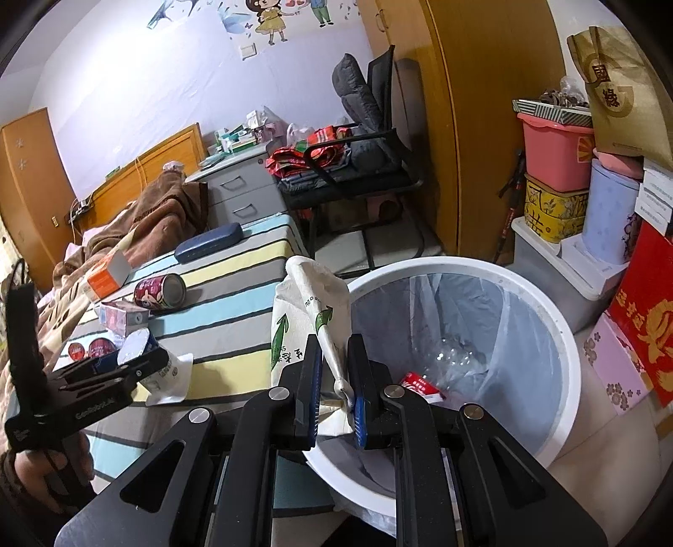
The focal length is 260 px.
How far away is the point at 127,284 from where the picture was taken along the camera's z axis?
0.458 meters

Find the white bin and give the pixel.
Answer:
(564,332)

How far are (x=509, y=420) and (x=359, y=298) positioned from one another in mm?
202

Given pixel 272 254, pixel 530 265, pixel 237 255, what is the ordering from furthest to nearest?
pixel 530 265, pixel 237 255, pixel 272 254

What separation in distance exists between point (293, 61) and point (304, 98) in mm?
239

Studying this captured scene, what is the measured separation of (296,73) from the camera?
1058mm

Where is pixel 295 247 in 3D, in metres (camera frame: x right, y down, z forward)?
(-0.056, -0.050, 0.418)

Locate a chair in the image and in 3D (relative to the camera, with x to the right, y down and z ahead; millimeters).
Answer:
(361,168), at (101, -355, 777)

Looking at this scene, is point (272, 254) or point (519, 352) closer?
point (519, 352)

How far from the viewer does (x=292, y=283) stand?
0.139 m

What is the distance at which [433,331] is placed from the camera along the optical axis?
0.964 feet

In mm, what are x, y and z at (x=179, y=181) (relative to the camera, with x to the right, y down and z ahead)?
(-666, -430, 947)

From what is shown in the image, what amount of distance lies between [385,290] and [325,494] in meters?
0.214

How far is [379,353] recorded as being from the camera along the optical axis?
28.4 centimetres

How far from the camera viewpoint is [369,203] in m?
1.310

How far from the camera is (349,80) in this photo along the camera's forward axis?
0.606 meters

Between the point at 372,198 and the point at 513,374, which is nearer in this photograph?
the point at 513,374

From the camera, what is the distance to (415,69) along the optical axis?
597mm

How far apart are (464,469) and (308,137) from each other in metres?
1.194
